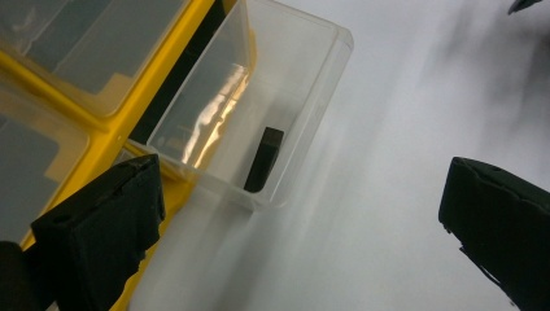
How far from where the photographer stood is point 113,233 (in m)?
0.064

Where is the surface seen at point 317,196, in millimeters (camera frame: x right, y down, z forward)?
(37, 35, 240)

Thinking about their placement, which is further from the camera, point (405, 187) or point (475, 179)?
point (405, 187)

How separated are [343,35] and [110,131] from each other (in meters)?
0.138

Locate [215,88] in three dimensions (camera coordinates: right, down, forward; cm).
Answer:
(-4.2, -4.9, 20.6)

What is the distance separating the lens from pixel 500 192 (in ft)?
0.226

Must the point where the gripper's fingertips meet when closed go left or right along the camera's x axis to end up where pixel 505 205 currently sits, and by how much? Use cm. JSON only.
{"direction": "right", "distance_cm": 4.6}

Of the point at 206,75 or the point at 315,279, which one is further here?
the point at 315,279

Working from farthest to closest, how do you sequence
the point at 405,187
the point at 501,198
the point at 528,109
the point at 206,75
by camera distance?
the point at 528,109 > the point at 405,187 > the point at 206,75 > the point at 501,198

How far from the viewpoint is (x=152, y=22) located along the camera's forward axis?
15.0 centimetres

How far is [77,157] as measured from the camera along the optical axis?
0.412 ft

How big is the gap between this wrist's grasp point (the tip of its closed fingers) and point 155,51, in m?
0.100

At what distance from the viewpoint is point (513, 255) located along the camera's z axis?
67mm

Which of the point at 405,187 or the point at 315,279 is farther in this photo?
the point at 405,187

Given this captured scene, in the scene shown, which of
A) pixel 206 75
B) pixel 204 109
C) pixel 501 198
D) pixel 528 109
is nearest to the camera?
pixel 501 198

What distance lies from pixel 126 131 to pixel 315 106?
101 millimetres

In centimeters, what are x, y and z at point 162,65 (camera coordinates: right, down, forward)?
(-5.8, -4.7, 14.7)

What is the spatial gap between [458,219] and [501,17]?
334 mm

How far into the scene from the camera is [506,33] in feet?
0.958

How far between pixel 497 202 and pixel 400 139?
0.647ft

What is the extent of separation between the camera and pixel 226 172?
0.246 metres

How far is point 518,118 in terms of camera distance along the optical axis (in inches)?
10.30

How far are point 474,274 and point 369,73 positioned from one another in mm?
196

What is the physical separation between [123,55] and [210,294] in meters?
0.176

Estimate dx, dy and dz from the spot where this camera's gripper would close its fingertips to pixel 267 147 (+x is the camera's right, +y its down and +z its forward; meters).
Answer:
(-0.016, -0.013, 0.122)

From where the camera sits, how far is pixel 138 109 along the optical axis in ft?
0.464

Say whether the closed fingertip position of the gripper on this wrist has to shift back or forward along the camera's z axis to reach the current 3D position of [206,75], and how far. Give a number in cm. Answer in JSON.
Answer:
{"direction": "forward", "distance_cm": 7.0}
